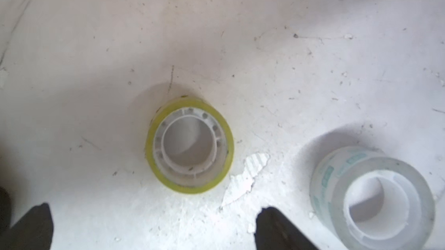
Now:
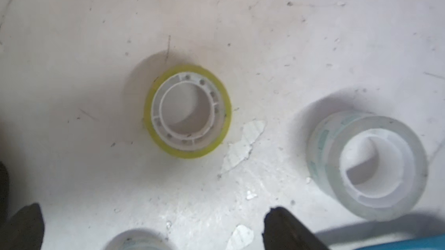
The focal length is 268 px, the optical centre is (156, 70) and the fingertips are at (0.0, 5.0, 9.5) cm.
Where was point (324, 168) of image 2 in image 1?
[327, 206]
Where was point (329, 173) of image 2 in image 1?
[332, 212]
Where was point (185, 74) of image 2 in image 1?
[188, 109]
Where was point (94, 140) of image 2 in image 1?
[96, 169]
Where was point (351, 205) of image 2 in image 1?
[354, 247]
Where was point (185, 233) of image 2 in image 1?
out of view
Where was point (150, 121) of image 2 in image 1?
[151, 154]
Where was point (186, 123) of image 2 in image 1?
[188, 154]
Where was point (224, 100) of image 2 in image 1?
[227, 136]
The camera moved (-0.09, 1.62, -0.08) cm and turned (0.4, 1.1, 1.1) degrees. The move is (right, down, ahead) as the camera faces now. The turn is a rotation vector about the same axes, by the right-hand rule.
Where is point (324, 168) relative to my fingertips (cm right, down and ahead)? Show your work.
Same point in image 1: (327, 206)
Lens distortion: small
With the camera's turn undone = (327, 206) rotated by (-0.4, -1.1, -1.1) degrees = (323, 203)
Parallax in y = 203 - 168 = 35 px
Pixels from centre = 203 - 70 = 133 px
Depth = (focal length × move down - pixels from centre × move ahead) / parallax = (268 × 1.62 - 133 × (-0.08)) / 35 = (434.16 - (-10.64)) / 35 = 444.8 / 35 = 12.7 cm
Right of the camera ≈ 8.0 cm
Down from the camera ≈ 4.4 cm
Offset = (right, down, depth) - fingertips = (8.0, 4.4, 12.7) - (0.0, 5.0, 9.5) = (8.0, -0.6, 3.2) cm
Between the fingers? no
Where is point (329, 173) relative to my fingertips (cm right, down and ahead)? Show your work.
Same point in image 1: (332, 212)
Lens distortion: small
With the camera's turn undone = (332, 212) rotated by (-0.4, -1.1, -1.1) degrees = (328, 209)
Parallax in y = 209 - 173 = 36 px
Pixels from centre = 209 - 70 = 139 px
Depth = (focal length × move down - pixels from centre × move ahead) / parallax = (268 × 1.62 - 139 × (-0.08)) / 36 = (434.16 - (-11.12)) / 36 = 445.28 / 36 = 12.4 cm
Right of the camera ≈ 8.0 cm
Down from the camera ≈ 4.5 cm
Offset = (right, down, depth) - fingertips = (8.0, 4.5, 12.4) - (0.0, 5.0, 9.5) = (8.0, -0.5, 2.9) cm
Between the fingers? no
